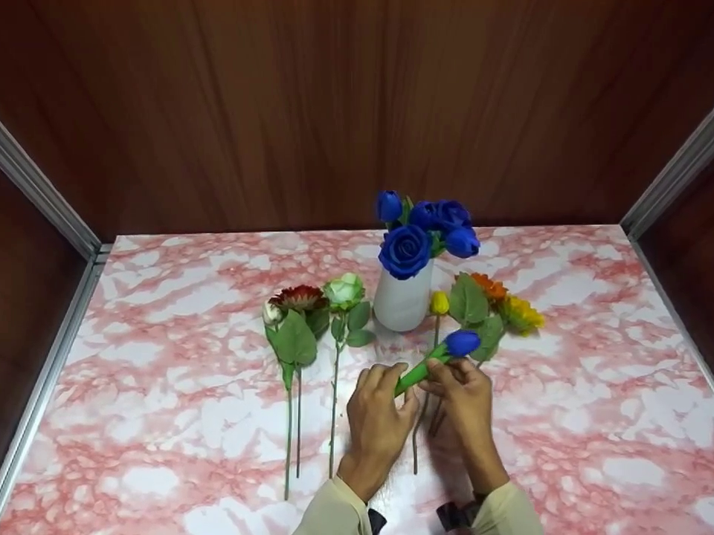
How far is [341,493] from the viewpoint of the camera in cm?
44.4

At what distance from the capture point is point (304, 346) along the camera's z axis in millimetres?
670

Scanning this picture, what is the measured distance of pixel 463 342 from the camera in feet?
1.706

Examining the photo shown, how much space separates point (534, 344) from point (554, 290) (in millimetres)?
129

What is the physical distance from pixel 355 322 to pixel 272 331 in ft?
0.496

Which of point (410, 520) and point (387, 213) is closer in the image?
point (387, 213)

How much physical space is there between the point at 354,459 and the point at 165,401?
1.191 ft

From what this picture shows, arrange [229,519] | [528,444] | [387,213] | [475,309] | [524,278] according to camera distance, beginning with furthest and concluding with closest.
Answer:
[524,278]
[475,309]
[528,444]
[229,519]
[387,213]

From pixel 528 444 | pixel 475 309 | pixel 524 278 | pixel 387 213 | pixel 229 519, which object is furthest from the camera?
pixel 524 278

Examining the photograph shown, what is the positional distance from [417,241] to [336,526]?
1.110ft

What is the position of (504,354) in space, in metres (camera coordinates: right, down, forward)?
(0.257, 0.151, 0.697)

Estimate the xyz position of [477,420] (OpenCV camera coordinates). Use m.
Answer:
(0.141, 0.180, 0.466)

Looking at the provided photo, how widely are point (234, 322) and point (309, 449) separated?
0.875 feet

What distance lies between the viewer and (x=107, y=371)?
0.666 metres

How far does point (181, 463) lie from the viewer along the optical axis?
22.98 inches

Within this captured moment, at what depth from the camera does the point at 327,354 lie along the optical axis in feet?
2.262

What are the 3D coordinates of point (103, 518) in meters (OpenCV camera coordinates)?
(-0.364, 0.360, 0.540)

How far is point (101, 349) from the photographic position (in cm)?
69.0

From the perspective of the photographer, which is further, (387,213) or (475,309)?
(475,309)

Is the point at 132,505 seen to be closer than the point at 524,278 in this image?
Yes

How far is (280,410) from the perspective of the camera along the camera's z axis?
2.073ft

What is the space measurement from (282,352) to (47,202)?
1.748ft

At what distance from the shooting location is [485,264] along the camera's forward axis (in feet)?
2.649
